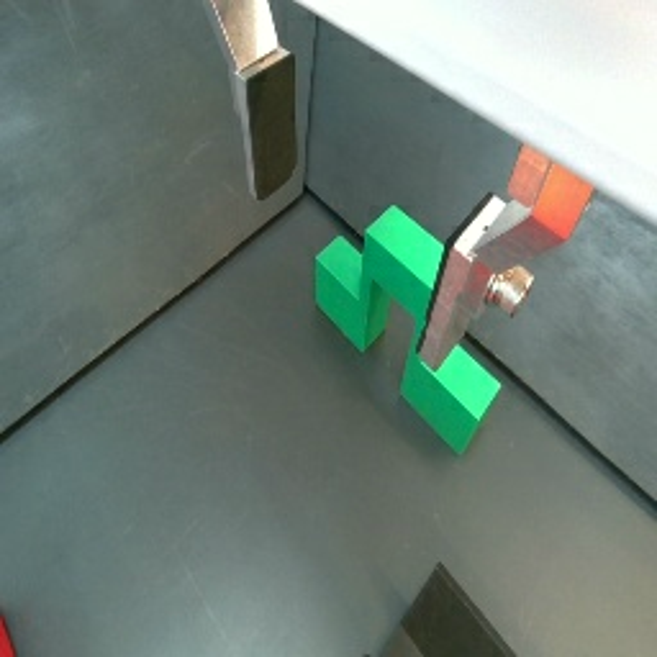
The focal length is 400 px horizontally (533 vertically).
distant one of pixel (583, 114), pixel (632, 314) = pixel (632, 314)
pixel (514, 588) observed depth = 265 mm
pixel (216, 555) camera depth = 272 mm
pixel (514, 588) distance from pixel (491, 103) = 270 mm
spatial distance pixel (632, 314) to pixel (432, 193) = 171 mm
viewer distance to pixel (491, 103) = 71 mm
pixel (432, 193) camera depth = 369 mm
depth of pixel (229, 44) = 136 mm
